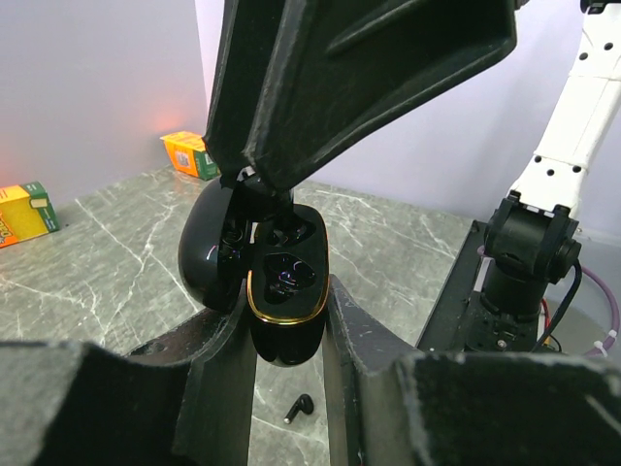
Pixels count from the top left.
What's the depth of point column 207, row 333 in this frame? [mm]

Roughly 86 mm.

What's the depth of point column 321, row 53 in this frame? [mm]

Roughly 89 mm.

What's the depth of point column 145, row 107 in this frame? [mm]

Roughly 830 mm.

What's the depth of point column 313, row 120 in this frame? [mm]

Roughly 94 mm.

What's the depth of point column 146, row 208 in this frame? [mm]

Roughly 724 mm.

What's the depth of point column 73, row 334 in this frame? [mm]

Roughly 443 mm.

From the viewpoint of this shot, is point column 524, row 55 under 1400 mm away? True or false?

True.

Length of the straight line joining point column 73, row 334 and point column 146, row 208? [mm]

Roughly 329 mm.

